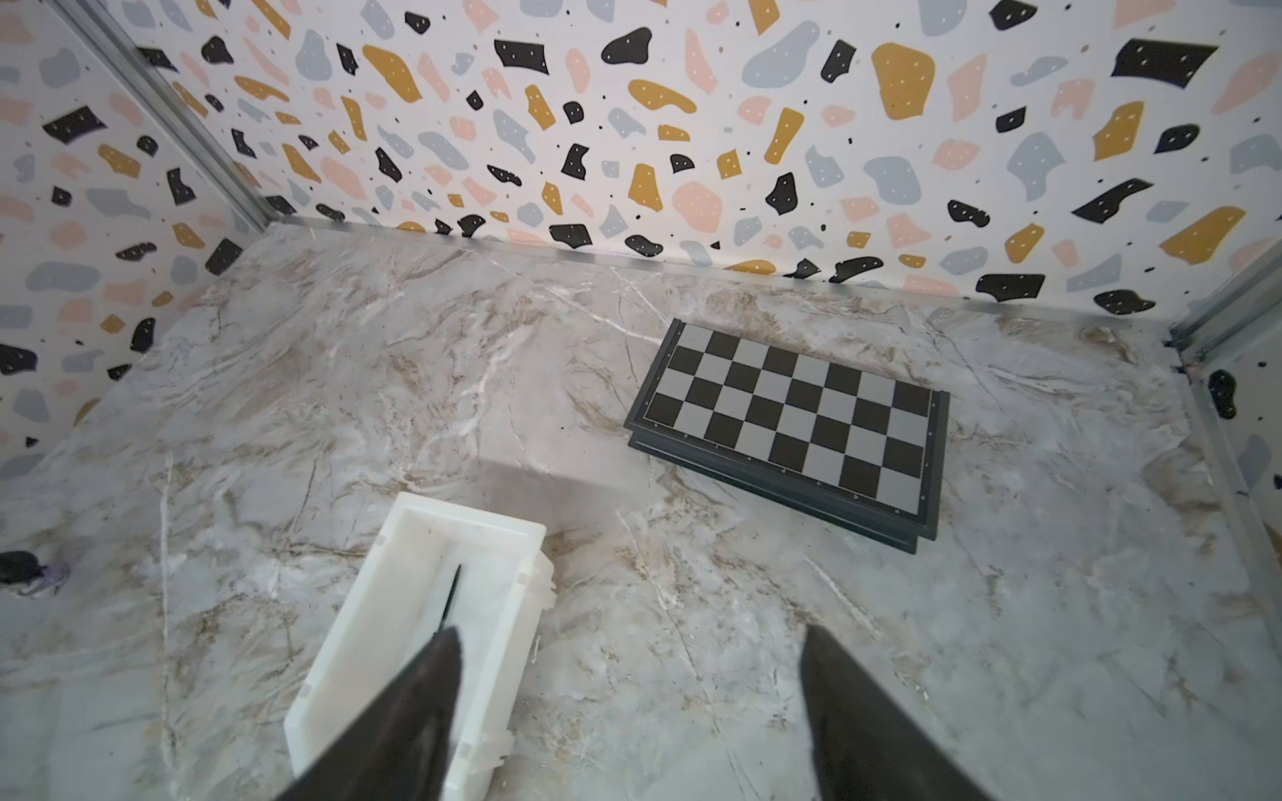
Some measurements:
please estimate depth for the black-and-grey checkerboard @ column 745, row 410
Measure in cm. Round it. Approximately 39 centimeters.
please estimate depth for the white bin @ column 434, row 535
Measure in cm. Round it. Approximately 37 centimeters.
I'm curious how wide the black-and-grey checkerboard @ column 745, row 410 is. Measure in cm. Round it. Approximately 12 centimeters.
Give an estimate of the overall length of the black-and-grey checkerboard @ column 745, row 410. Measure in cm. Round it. Approximately 24 centimeters.
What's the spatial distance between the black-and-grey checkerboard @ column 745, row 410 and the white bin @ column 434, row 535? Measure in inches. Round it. Approximately 11 inches.
